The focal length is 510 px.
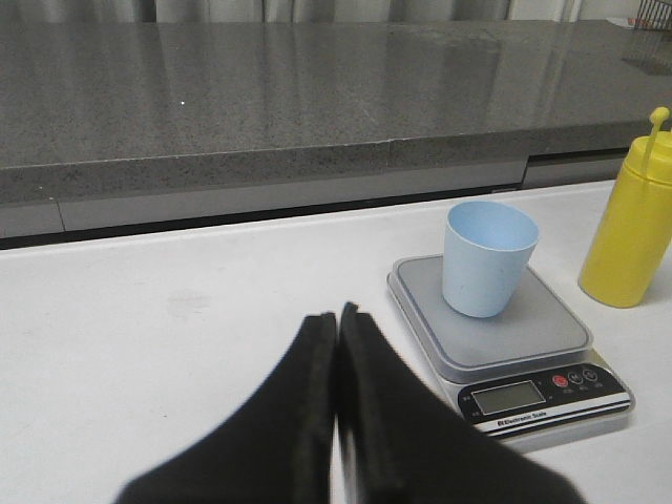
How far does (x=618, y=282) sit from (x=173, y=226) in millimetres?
484

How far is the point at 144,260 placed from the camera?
1.812 feet

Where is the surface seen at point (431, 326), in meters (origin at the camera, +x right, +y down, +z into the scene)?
(0.080, 0.083, 0.441)

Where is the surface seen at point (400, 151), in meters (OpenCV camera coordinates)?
(0.077, -0.093, 0.624)

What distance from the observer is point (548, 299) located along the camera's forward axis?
47.8 centimetres

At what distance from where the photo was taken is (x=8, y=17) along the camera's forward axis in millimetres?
986

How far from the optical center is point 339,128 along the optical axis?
0.634m

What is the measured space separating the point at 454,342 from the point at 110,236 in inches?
15.74

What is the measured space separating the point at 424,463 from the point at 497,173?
2.262 ft

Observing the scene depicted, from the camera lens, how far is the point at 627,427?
410 mm

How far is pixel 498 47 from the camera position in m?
1.012

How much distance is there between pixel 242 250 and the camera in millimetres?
575

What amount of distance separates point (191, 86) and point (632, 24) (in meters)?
1.116

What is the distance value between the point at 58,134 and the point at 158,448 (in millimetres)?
376

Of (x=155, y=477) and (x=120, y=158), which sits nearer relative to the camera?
(x=155, y=477)

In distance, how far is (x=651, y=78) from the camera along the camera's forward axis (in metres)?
0.892

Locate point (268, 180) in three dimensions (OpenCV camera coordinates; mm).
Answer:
(-79, -56, 595)

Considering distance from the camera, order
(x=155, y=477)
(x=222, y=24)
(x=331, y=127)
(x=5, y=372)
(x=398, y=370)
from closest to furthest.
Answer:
(x=155, y=477) → (x=398, y=370) → (x=5, y=372) → (x=331, y=127) → (x=222, y=24)

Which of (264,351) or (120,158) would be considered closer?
(264,351)

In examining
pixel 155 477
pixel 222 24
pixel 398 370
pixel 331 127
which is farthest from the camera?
pixel 222 24

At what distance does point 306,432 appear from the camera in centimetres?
7.2

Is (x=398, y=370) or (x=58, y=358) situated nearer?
(x=398, y=370)

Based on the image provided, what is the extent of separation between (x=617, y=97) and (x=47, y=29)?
0.976m
